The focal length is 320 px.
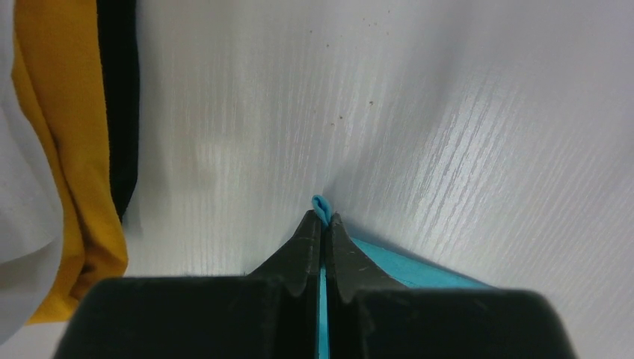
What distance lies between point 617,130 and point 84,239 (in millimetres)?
216

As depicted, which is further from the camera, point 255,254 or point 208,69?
point 255,254

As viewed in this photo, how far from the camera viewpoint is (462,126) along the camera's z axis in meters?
0.134

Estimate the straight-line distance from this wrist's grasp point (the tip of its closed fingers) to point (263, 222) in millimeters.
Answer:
34

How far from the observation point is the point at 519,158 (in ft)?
0.451

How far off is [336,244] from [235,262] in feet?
0.310

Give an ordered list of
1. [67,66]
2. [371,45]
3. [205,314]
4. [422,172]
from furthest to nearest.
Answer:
[422,172] > [371,45] > [67,66] > [205,314]

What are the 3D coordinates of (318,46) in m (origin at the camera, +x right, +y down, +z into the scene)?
(-0.002, -0.052, 0.126)

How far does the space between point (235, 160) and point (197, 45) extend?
51 mm

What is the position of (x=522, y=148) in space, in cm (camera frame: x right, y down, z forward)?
(8.5, -1.3, 13.6)

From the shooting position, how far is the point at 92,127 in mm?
111

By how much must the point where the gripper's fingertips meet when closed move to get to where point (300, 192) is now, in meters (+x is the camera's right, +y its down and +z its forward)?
(-0.011, -0.013, 0.006)

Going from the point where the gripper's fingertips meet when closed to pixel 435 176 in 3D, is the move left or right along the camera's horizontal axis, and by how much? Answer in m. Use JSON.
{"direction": "right", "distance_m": 0.051}

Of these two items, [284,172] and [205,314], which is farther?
[284,172]

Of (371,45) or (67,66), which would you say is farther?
(371,45)

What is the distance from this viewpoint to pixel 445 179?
0.145 meters

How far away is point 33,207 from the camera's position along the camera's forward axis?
8.8cm

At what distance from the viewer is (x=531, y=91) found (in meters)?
0.126

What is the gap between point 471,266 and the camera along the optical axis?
164mm

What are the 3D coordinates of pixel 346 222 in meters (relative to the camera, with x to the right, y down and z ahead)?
(0.012, 0.021, 0.160)

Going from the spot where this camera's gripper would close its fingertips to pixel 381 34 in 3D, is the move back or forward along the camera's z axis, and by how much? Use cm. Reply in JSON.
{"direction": "back", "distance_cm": 2.7}

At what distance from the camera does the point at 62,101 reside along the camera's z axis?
10.2cm

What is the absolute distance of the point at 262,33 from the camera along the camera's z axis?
0.413ft

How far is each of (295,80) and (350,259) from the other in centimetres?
7.8

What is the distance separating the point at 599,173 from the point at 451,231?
2.59 inches

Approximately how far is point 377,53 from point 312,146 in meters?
0.047

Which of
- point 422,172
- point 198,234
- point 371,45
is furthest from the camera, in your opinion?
point 198,234
